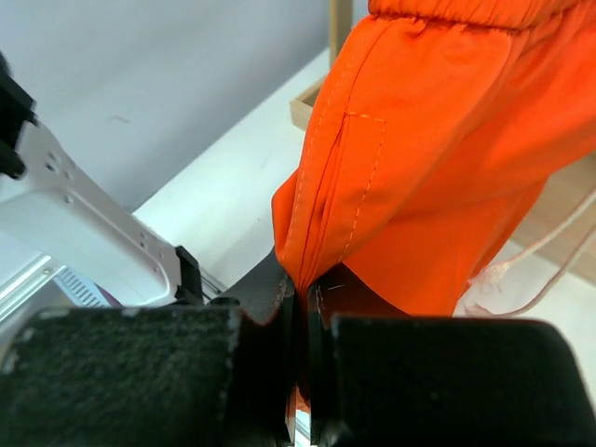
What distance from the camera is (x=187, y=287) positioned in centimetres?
38.8

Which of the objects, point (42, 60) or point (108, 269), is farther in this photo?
point (42, 60)

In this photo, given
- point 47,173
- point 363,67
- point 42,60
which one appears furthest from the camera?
point 42,60

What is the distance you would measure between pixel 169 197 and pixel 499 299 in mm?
576

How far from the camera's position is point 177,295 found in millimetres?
362

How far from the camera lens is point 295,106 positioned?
71.3 centimetres

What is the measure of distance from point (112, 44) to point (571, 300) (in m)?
0.72

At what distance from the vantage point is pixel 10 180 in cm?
20.7

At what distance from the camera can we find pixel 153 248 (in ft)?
1.13

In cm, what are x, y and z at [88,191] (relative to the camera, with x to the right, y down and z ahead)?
(-16.2, -2.2, 26.9)

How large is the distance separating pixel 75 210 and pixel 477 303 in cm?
48.0

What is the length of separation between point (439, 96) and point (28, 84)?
54.5cm

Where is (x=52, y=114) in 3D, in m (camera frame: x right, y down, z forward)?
(-0.348, -0.146, 0.494)

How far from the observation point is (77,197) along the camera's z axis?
0.830 feet

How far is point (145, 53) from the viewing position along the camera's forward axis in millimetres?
557

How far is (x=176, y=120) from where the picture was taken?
65.2cm
